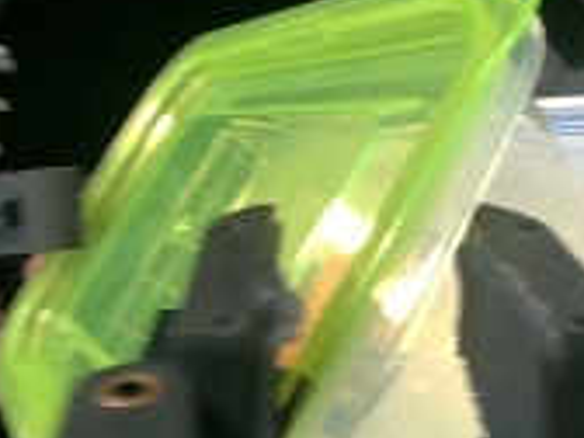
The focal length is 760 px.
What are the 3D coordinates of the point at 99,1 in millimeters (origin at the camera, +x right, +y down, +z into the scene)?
(-288, -325, 1139)

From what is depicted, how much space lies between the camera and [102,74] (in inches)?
45.31

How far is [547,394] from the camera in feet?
0.259

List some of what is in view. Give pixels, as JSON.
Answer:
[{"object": "green lid", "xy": [269, 182]}]

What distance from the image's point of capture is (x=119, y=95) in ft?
3.822

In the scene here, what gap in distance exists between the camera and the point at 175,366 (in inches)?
3.26

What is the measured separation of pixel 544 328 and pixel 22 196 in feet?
0.609

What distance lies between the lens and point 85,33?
1.133 m

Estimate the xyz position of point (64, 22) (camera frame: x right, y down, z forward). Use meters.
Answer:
(-0.333, -0.288, 1.118)

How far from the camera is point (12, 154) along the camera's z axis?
3.612 feet

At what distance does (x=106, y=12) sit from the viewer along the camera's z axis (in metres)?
1.145

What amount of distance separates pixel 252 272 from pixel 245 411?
2.1cm

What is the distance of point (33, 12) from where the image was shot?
1.096 meters

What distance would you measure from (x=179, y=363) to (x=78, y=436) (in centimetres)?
1.6
